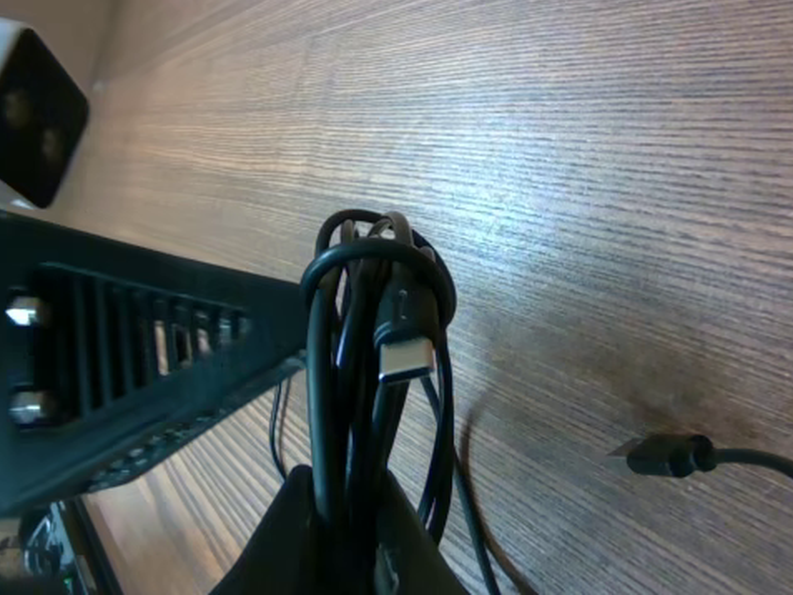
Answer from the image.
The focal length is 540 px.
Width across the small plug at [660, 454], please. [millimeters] 12 millimeters
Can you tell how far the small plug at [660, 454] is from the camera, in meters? 0.163 meters
